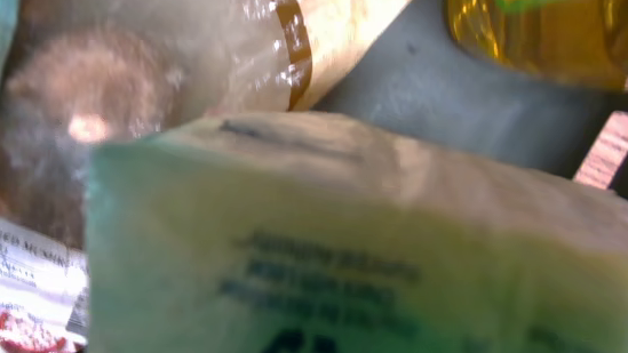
Quick one: depth of the spot at pixel (253,79)? roughly 10.6 cm
Quick one: depth of the spot at pixel (447,7)? roughly 11.8 cm
Quick one: depth of the spot at pixel (278,77)? roughly 10.7 cm
Quick one: depth of the spot at pixel (315,77)? roughly 11.1 cm
Quick one: depth of the spot at pixel (53,120)? roughly 10.0 cm
Quick one: depth of the spot at pixel (575,143)? roughly 11.9 cm
